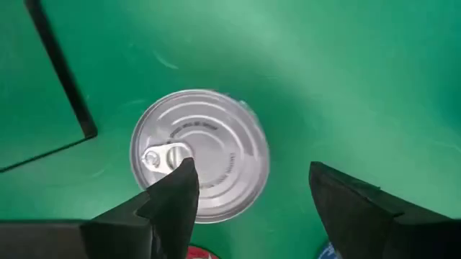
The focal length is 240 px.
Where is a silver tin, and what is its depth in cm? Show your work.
Position in the image: (197, 124)
Edges: (143, 114), (262, 189)
Span in pixels = √((262 − 143)² + (189 − 114)²) = 141 px
Real span ≈ 8.4 cm
Distance = focal length × real span ÷ span in pixels = 240 × 8.4 ÷ 141 = 14.3 cm
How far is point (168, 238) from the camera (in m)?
0.071
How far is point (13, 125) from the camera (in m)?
0.190
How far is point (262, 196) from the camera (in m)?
0.180
